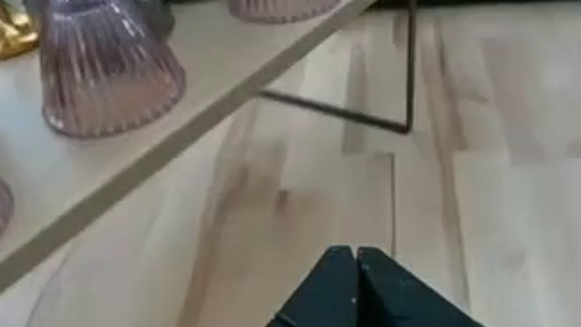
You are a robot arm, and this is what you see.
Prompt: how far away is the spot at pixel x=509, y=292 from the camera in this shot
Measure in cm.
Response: 33.7 cm.

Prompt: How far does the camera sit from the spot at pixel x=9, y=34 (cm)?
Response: 33.0 cm.

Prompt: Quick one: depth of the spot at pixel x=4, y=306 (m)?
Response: 0.381 m.

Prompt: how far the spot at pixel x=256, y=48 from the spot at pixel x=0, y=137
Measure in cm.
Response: 13.1 cm.

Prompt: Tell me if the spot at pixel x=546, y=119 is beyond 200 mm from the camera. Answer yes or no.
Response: Yes.

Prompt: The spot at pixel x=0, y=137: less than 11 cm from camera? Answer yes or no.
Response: No.

